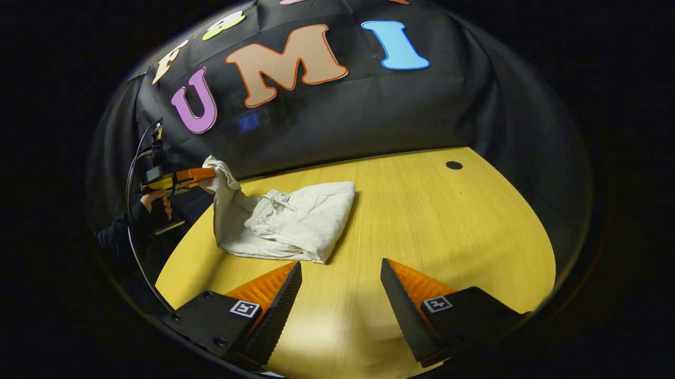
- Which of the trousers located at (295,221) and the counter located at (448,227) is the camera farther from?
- The trousers
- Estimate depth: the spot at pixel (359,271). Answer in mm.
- 263 millimeters
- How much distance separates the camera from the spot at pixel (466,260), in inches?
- 8.1 inches
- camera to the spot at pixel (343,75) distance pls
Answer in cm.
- 41.7 centimeters
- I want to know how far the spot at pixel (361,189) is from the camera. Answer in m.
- 0.473 meters
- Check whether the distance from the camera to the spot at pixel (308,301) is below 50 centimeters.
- Yes
